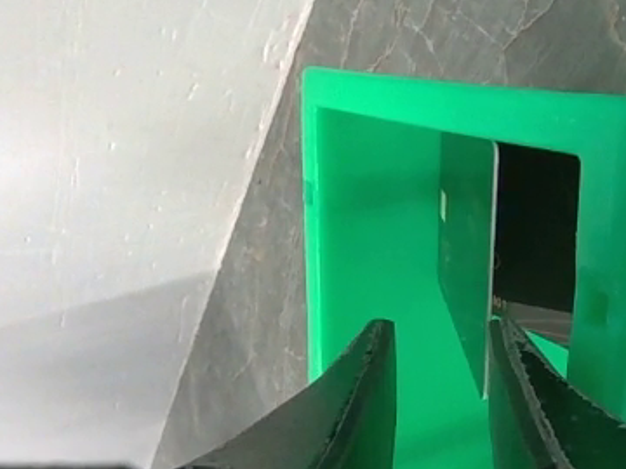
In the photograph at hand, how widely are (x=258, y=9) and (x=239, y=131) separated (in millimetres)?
89

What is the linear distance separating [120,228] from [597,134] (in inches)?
16.28

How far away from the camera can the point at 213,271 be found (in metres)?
0.576

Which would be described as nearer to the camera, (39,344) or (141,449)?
(39,344)

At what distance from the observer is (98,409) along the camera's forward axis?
2.349 ft

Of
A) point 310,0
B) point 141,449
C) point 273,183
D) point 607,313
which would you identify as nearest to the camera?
point 607,313

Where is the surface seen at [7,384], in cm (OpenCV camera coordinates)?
(-23.0, 11.6, 62.4)

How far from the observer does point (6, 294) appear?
518 mm

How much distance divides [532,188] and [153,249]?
37.7cm

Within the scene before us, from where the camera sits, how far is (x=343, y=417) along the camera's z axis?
0.306ft

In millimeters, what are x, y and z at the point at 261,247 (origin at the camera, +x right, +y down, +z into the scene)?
(-30, 8, 483)

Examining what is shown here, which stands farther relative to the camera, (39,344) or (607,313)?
(39,344)

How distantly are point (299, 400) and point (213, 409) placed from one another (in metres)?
0.545

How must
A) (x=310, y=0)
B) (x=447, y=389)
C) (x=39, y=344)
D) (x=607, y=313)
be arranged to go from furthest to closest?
(x=39, y=344), (x=310, y=0), (x=447, y=389), (x=607, y=313)

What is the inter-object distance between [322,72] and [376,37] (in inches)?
5.27

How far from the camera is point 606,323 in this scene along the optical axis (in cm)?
11.8

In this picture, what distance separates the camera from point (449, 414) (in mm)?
249

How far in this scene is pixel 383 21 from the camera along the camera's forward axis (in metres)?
0.320

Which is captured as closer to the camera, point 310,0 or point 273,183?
point 310,0

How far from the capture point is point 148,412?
762mm

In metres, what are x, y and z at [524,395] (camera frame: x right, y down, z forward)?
(0.028, 0.022, 0.098)

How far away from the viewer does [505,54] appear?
0.251m

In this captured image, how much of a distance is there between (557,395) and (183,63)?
0.331 meters
